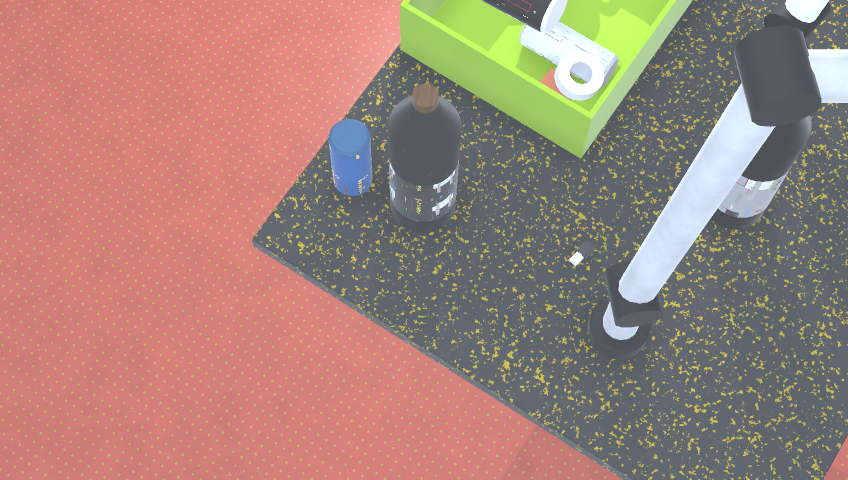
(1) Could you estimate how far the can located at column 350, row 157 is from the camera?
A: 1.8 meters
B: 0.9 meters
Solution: A
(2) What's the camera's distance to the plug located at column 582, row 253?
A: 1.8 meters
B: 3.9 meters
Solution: A
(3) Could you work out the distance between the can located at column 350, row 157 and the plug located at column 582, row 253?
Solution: 0.3 meters
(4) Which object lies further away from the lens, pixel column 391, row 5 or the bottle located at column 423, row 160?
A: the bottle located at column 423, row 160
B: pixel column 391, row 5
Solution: B
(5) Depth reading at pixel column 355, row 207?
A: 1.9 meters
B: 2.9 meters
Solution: A
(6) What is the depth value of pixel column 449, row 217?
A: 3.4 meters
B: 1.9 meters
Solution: B
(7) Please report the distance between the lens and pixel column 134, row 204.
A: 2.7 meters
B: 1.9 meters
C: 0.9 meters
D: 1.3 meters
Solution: A
